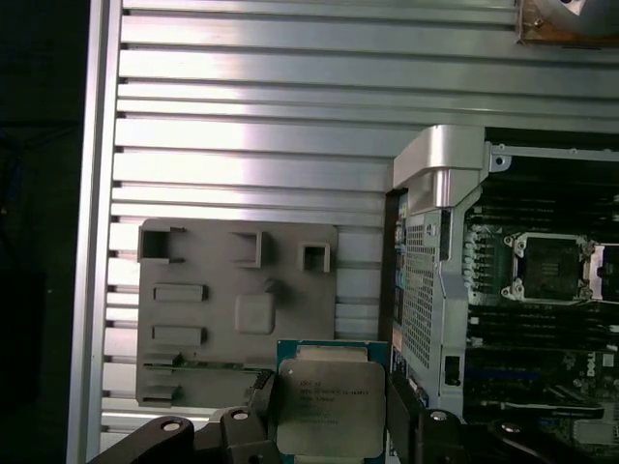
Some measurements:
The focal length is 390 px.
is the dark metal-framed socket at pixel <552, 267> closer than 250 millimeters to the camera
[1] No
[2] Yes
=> [1]
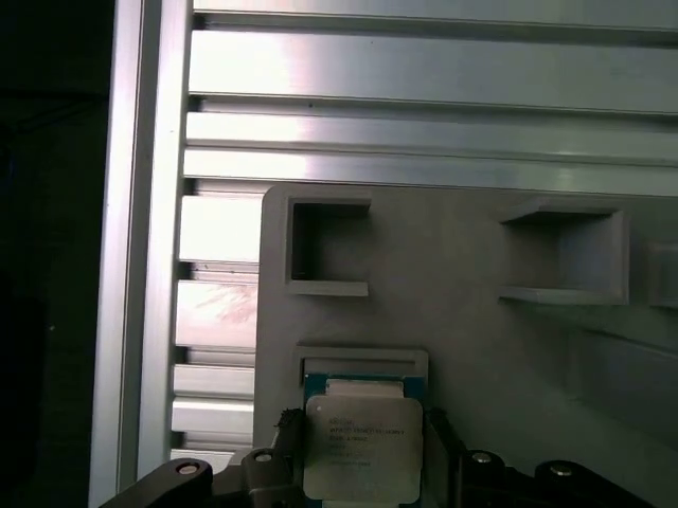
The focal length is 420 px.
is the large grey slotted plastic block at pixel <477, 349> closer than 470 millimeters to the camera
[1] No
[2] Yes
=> [2]
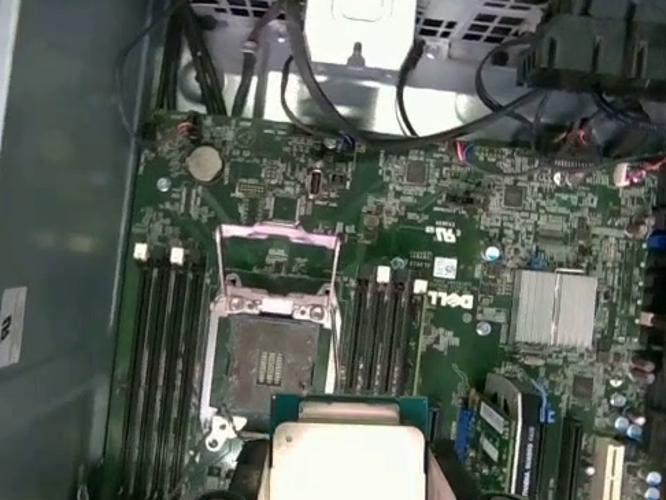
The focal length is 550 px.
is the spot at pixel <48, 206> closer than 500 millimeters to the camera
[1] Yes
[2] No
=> [1]
